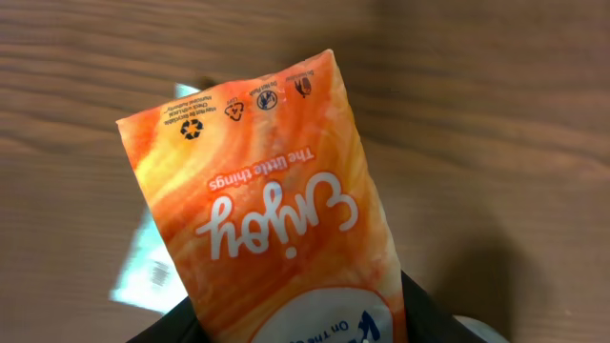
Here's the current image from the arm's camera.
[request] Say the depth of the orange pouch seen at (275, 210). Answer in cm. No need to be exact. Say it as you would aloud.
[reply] seven centimetres
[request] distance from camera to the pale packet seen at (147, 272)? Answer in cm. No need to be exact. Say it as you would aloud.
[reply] nineteen centimetres
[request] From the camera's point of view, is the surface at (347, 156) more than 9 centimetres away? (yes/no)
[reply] no
